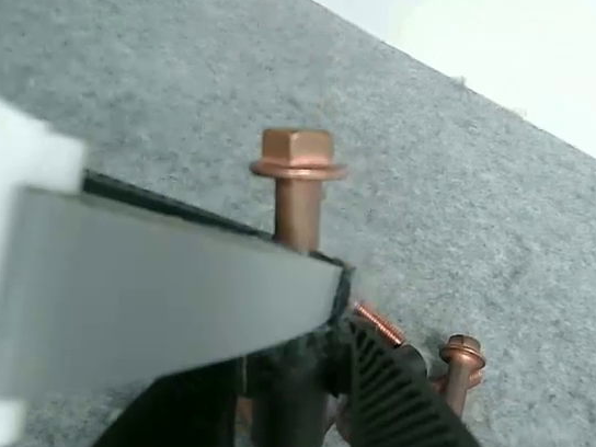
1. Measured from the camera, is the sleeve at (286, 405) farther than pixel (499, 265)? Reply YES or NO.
NO
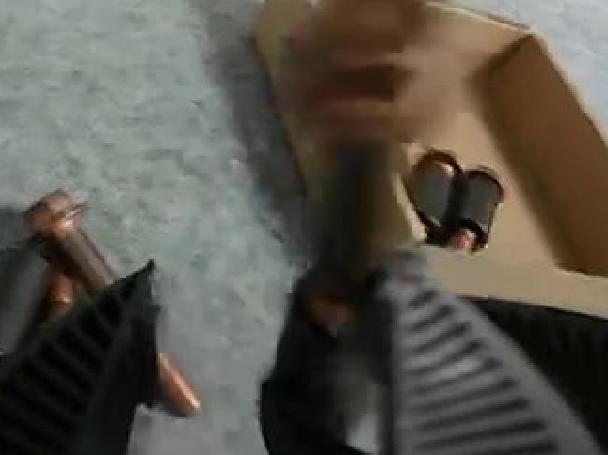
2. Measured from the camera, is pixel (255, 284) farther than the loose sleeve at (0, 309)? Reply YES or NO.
YES
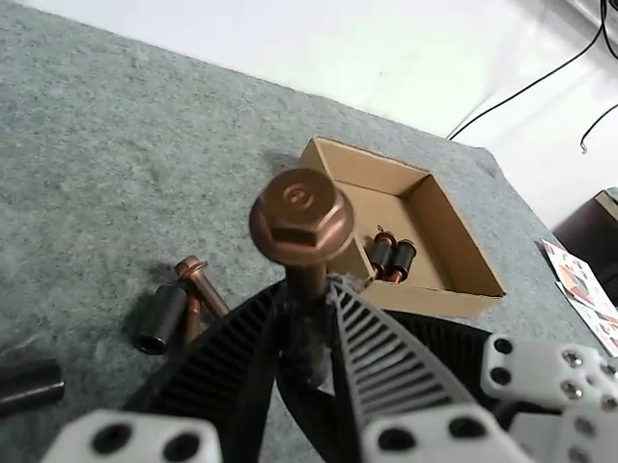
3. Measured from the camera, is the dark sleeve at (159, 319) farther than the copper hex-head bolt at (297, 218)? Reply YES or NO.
YES
